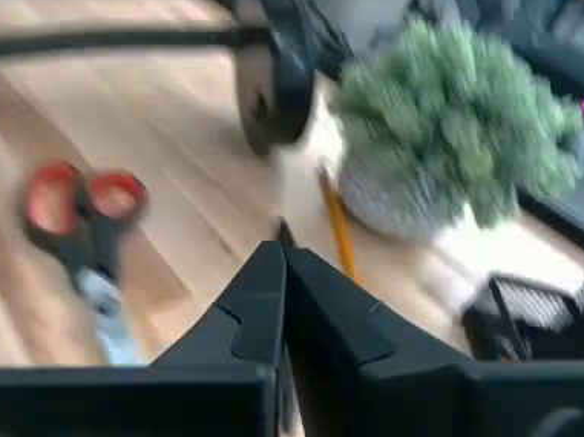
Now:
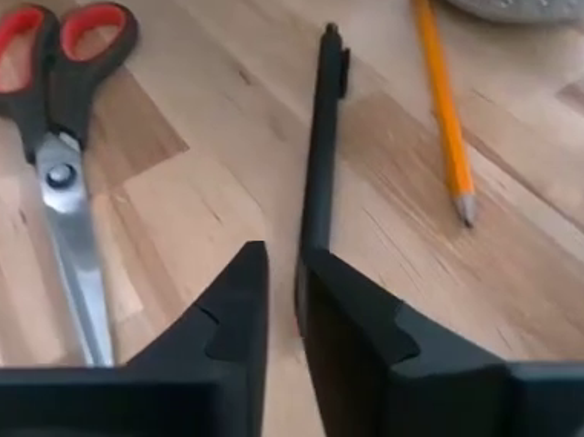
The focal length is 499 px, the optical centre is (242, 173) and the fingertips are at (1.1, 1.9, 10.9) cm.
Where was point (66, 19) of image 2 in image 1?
[91, 179]
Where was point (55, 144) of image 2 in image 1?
[97, 279]
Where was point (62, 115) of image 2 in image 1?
[100, 257]
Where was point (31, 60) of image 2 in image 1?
[67, 208]
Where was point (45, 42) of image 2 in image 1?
[75, 195]
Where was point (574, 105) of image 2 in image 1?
[427, 296]
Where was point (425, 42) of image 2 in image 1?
[340, 239]
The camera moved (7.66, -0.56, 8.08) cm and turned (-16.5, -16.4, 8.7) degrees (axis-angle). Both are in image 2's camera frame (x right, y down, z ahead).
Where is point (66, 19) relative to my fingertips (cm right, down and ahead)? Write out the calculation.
In image 1: (91, 179)
Lens distortion: small
Corrected for the turn = (91, 179) rotated by (16.5, 16.4, -8.7) degrees = (228, 46)
Shift in x = 228 - 66 = 162 px
Pixels from centre = 228 - 242 = -14 px
Depth = (focal length × move right - pixels from centre × move ahead) / shift = (499 × 7.66 - (-14) × 8.08) / 162 = (3822.34 - (-113.12)) / 162 = 3935.46 / 162 = 24.3 cm
Right of the camera = (x - centre x) × depth / focal length = (66 - 242) × 24.3 / 499 = -8.6 cm
Down from the camera = (y - centre y) × depth / focal length = (19 - 173) × 24.3 / 499 = -7.5 cm
Offset = (right, down, depth) - fingertips = (-8.6, -7.5, 24.3) - (1.1, 1.9, 10.9) = (-9.7, -9.4, 13.4) cm
Would closing now pinch that exact spot? no
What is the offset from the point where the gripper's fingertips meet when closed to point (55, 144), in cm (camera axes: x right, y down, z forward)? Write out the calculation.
In image 1: (97, 279)
Lens distortion: small
Corrected for the turn = (97, 279) rotated by (16.5, 16.4, -8.7) degrees = (251, 141)
Shift in x = 251 - 55 = 196 px
Pixels from centre = 251 - 242 = 9 px
Depth = (focal length × move right - pixels from centre × move ahead) / shift = (499 × 7.66 - 9 × 8.08) / 196 = (3822.34 - 72.72) / 196 = 3749.62 / 196 = 19.1 cm
Right of the camera = (x - centre x) × depth / focal length = (55 - 242) × 19.1 / 499 = -7.2 cm
Down from the camera = (y - centre y) × depth / focal length = (144 - 173) × 19.1 / 499 = -1.1 cm
Offset = (right, down, depth) - fingertips = (-7.2, -1.1, 19.1) - (1.1, 1.9, 10.9) = (-8.3, -3.0, 8.2) cm
Would closing now pinch that exact spot? no
